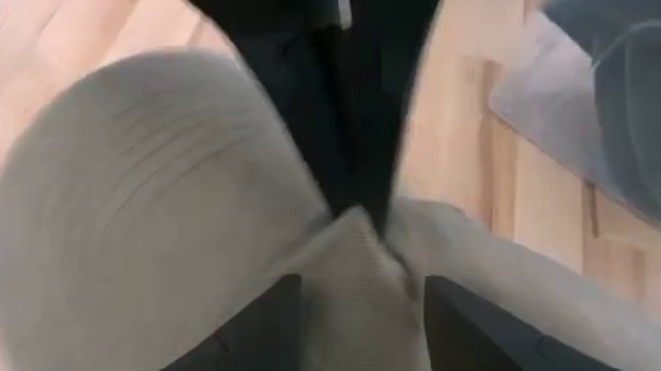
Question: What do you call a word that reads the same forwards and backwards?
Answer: A palindrome

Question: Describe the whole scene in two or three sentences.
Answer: A beige fabric item with curved stitching lines lies on a light wooden surface, with part of it raised into a fold. Dark fingers reach toward the fold from the bottom, and a black tapered tool meets it from the top. Part of a grey and dark blue-grey item is visible in the upper right corner.

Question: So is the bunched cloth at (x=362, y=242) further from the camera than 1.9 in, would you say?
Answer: Yes

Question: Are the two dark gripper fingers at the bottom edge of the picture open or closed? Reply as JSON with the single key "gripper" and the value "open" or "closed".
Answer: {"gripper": "open"}

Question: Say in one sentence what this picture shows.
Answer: Dark gripper fingers are close to a beige fabric item lying on a light wooden surface.

